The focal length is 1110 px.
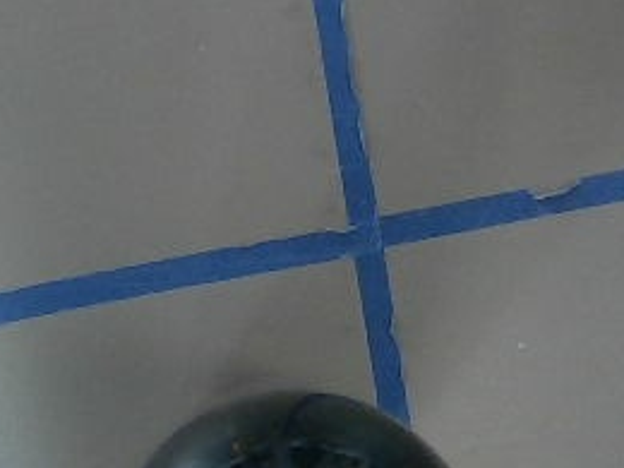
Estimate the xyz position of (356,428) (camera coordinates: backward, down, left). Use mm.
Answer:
(-213, 37, -9)

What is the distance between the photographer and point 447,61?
1.175ft

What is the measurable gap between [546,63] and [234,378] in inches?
5.50

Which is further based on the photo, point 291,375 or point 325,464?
point 291,375

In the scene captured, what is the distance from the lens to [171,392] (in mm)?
352

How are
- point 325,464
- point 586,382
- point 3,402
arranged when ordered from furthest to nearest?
1. point 586,382
2. point 3,402
3. point 325,464

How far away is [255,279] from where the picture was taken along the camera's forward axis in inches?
13.92

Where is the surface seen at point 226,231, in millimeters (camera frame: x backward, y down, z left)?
(-351, -1, 27)

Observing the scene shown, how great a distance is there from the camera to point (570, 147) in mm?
365

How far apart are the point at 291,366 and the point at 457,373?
55 mm

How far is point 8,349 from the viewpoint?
344 mm

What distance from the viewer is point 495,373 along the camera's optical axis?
0.366 metres

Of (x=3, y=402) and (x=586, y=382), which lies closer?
(x=3, y=402)

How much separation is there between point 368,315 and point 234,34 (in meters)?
0.097

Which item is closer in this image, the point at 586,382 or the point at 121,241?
the point at 121,241

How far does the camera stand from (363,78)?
1.164ft

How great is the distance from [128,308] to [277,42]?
95 millimetres

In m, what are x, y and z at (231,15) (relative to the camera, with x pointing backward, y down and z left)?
(-0.348, -0.066, 0.025)

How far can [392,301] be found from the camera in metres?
0.360

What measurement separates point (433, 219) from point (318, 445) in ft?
0.543

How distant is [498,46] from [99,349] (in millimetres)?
157

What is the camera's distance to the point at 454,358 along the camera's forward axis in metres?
0.364

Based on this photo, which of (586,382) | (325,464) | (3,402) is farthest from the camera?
(586,382)
